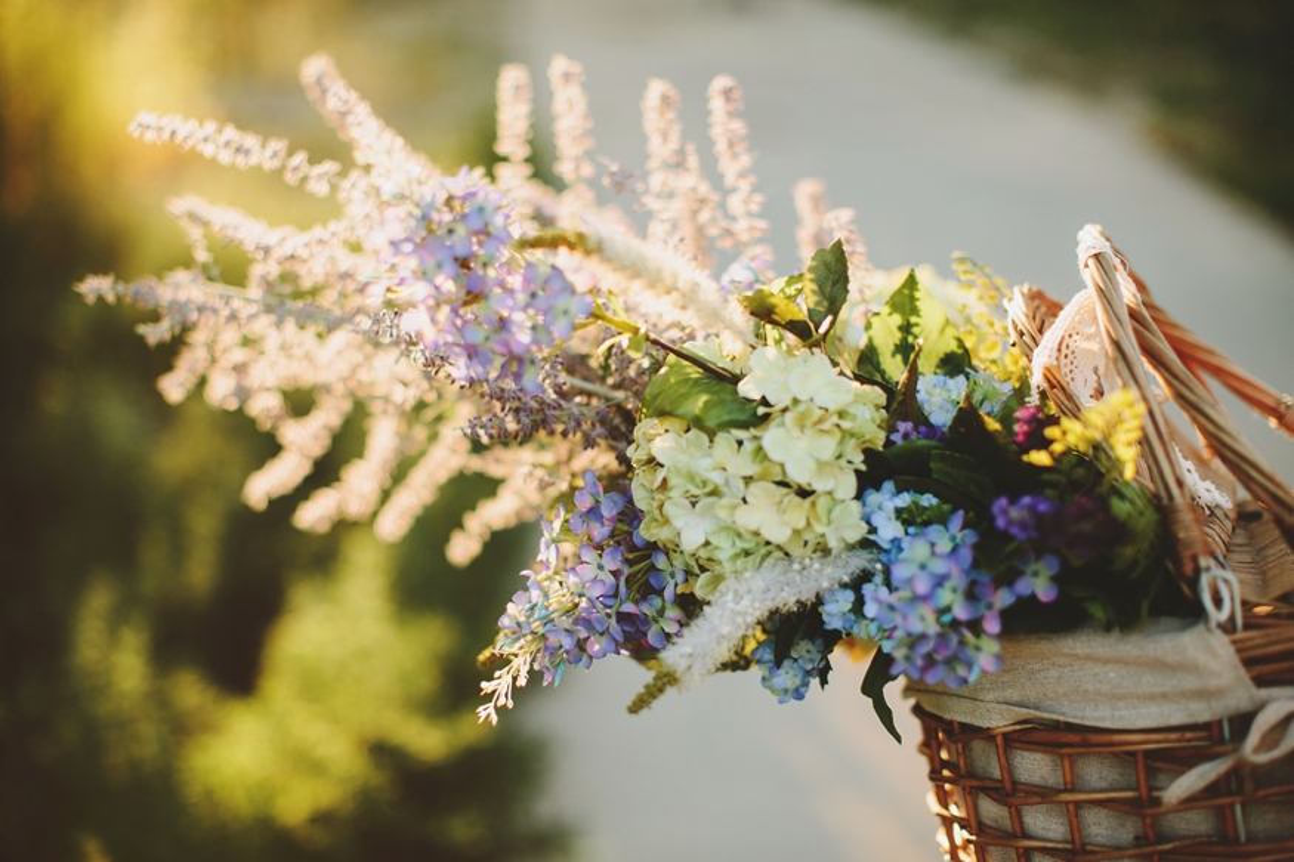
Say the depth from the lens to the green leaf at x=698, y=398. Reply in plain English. Around 0.461 m.
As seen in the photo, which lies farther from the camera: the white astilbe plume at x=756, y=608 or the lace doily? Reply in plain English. That's the lace doily.
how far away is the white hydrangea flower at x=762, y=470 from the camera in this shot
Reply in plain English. Its depth is about 0.451 m.
